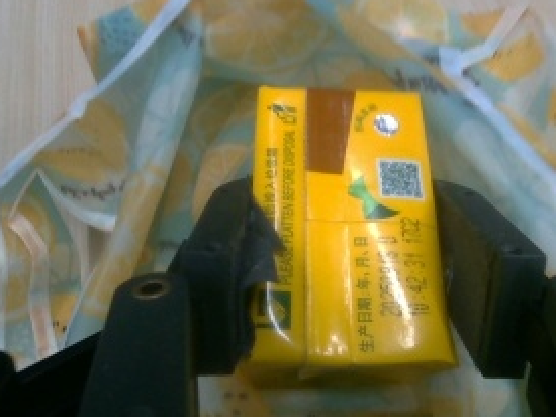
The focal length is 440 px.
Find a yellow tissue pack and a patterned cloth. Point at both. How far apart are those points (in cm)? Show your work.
Yellow tissue pack: pixel (350, 312), depth ~ 8.3 cm
Patterned cloth: pixel (91, 207), depth ~ 19.7 cm
Gap across the image ~ 10.4 cm
Depth gap = 19.7 - 8.3 = 11.4 cm
Straight-line distance = sqrt(gap across the image**2 + depth gap**2) = sqrt(10.4**2 + 11.4**2) = 15.4 cm
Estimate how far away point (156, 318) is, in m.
0.060
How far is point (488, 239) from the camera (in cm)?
7.4
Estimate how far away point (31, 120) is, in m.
0.229
